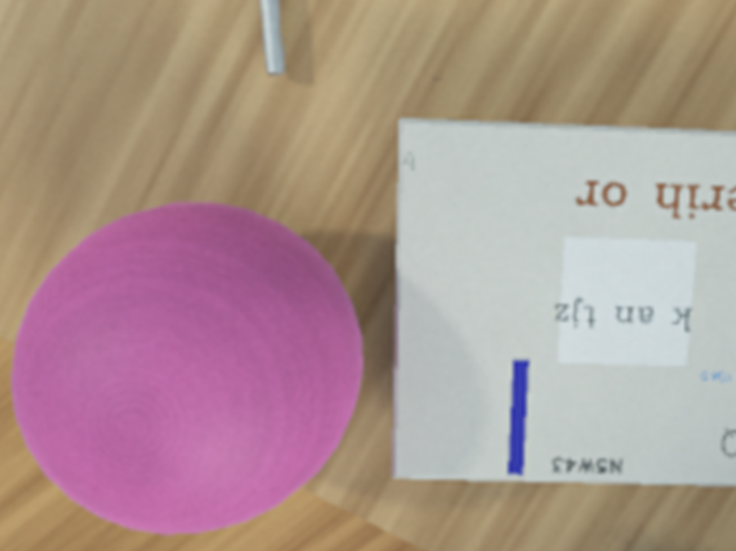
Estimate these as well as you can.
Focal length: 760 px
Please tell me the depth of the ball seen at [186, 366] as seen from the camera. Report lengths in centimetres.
11.3 cm
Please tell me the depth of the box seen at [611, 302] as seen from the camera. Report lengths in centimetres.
13.8 cm
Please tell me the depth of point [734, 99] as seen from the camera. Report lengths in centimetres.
14.7 cm
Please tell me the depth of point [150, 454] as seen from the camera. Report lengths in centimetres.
11.5 cm
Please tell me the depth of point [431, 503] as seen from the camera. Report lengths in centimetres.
17.3 cm
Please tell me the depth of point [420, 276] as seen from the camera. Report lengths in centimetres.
14.1 cm
